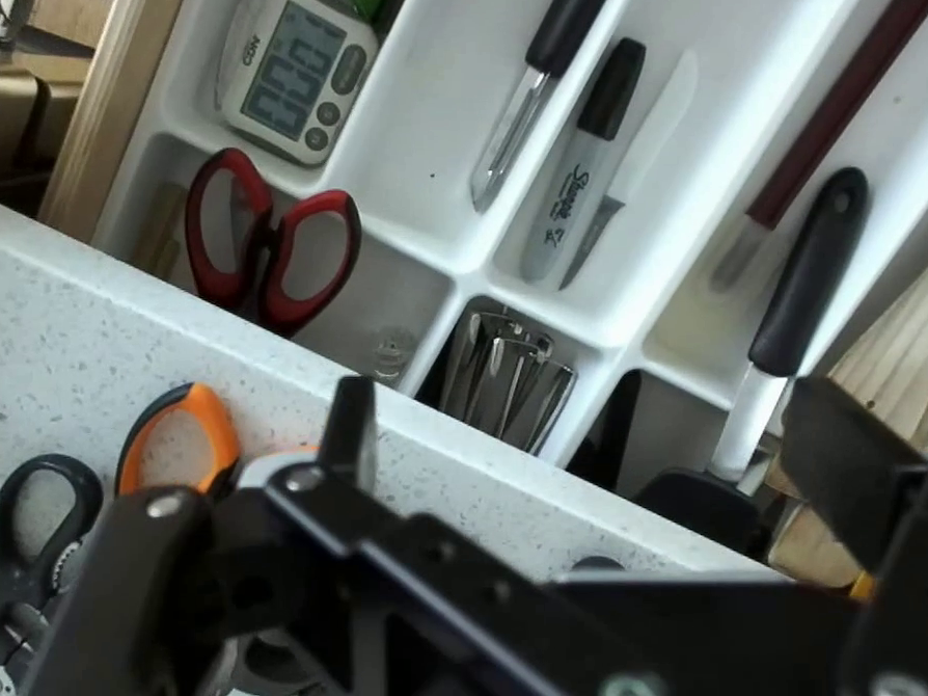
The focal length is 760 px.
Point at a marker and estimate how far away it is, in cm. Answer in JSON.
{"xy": [578, 182], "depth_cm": 41.9}
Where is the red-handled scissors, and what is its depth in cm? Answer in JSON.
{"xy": [270, 275], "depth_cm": 40.5}
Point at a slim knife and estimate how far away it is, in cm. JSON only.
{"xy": [663, 115], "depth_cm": 41.8}
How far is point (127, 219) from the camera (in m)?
0.401
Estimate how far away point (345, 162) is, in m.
0.395
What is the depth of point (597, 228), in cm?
43.8
